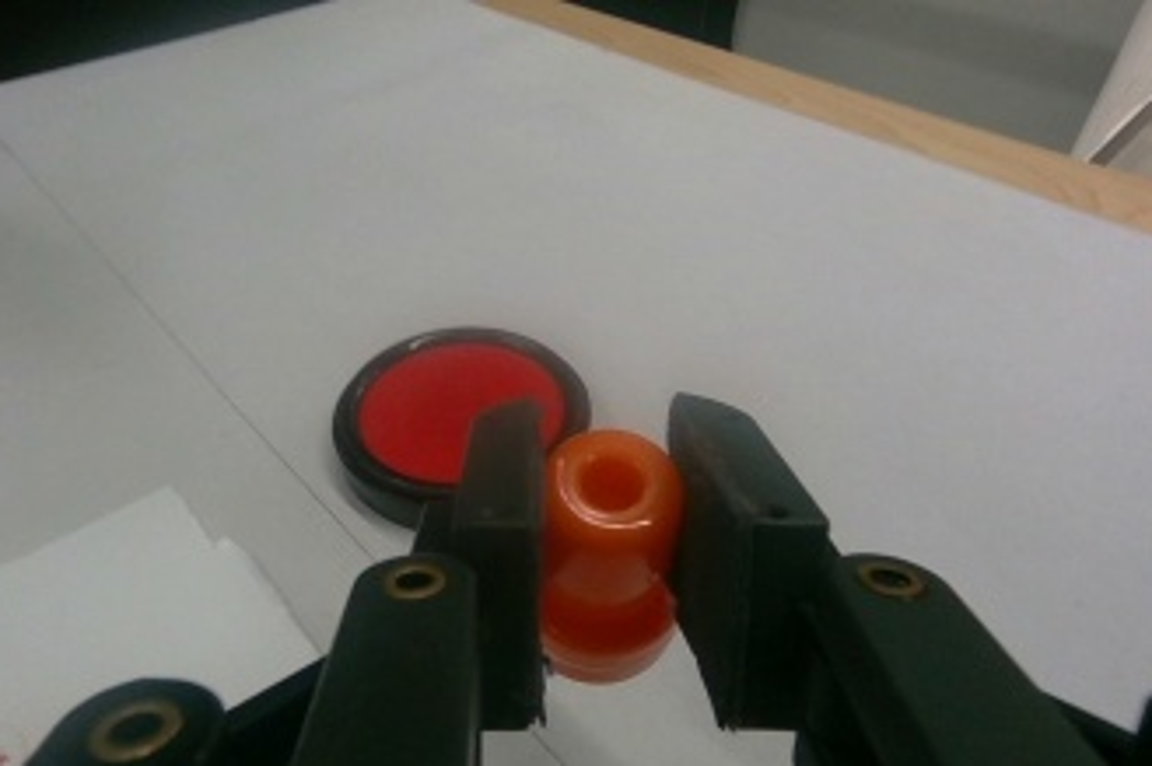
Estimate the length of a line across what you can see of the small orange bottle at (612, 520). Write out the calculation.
True span ≈ 3.2 cm
Edge pixels: (607, 681), (616, 433)
Span in pixels = √((616 − 607)² + (681 − 433)²) = 248 px
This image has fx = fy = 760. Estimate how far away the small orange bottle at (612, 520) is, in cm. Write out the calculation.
Distance = focal length × true span / span in pixels = 760 × 3.2 / 248 = 9.8 cm
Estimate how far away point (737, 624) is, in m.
0.077
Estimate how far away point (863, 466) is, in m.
0.201
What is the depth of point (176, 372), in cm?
23.7
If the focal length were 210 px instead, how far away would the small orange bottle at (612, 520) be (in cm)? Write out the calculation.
Distance = focal length × true span / span in pixels = 210 × 3.2 / 248 = 2.7 cm
